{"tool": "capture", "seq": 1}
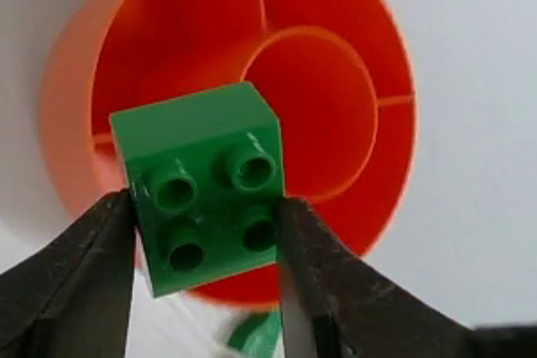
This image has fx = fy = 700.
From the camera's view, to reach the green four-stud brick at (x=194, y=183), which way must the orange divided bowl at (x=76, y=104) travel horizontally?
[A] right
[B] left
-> A
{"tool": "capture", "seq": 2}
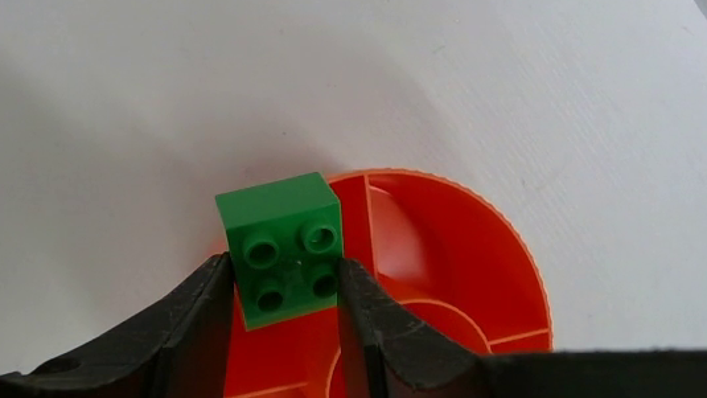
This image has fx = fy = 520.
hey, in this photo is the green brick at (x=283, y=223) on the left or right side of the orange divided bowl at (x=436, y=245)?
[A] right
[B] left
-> B
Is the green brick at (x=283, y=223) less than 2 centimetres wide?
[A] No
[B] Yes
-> A
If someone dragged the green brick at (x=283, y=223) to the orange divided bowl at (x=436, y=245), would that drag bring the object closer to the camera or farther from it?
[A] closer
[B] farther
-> B
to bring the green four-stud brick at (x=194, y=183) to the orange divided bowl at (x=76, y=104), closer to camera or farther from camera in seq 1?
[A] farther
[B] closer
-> A
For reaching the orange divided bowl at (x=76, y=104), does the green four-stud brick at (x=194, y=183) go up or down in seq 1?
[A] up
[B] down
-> A
